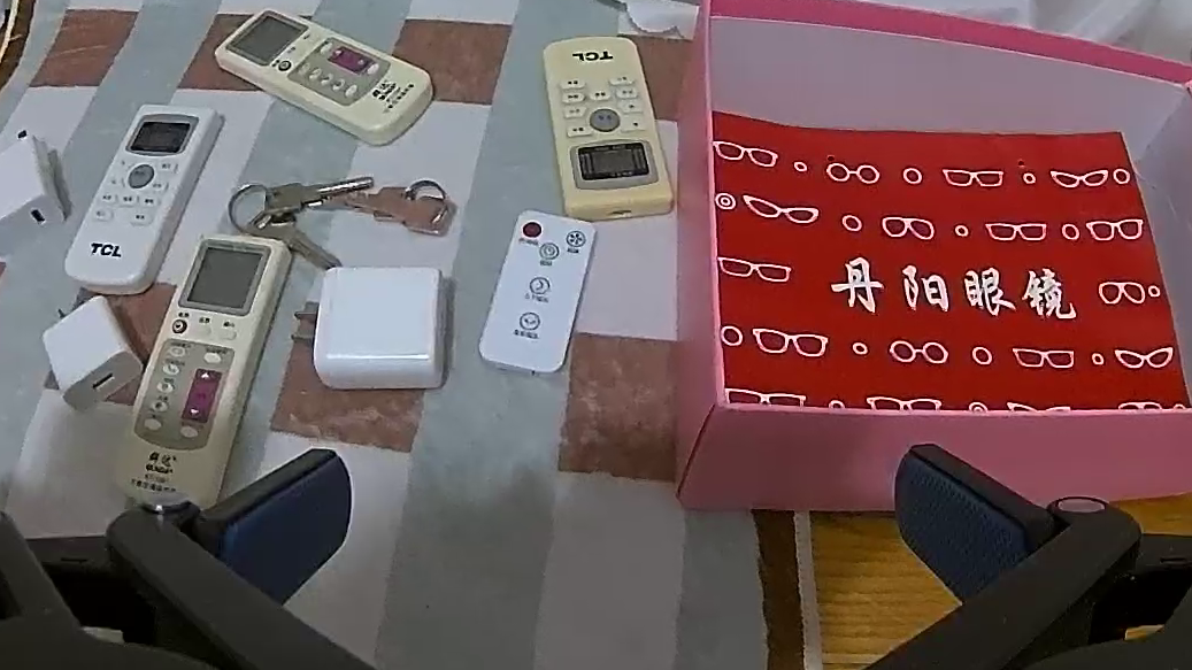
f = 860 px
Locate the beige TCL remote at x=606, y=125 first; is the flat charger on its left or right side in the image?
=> Left.
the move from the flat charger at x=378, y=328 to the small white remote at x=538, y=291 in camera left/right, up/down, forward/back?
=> Right 0.07 m, then up 0.01 m, then forward 0.04 m.
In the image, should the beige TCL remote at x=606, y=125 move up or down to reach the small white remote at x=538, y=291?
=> Down.
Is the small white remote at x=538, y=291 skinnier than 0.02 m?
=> No.
